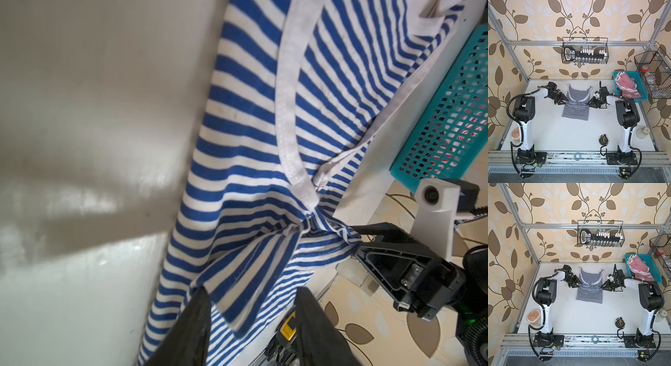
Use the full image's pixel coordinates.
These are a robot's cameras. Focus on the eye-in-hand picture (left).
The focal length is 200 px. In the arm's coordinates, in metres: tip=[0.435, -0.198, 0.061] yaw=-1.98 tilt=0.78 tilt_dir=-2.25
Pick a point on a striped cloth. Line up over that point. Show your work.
Striped cloth: at (247, 158)
Where the gripper would land: (225, 269)
Offset right in the picture ≈ 0.029 m
Offset up in the picture ≈ 0.044 m
Picture right, in the arm's axes = (cos(yaw), sin(yaw)) = (cos(-1.98), sin(-1.98)) = (-0.398, -0.917)
Picture up, in the arm's axes = (-sin(yaw), cos(yaw)) = (0.917, -0.398)
Move = offset right · picture right + offset up · picture up = 0.029 · (-0.398, -0.917) + 0.044 · (0.917, -0.398) = (0.029, -0.044) m
New position = tip + move = (0.435, -0.198) + (0.029, -0.044) = (0.464, -0.242) m
Distance to move = √(0.029² + (-0.044)²) = 0.053 m
Lined up before moving (within 0.02 m)? 0.053 ≥ 0.02, so no
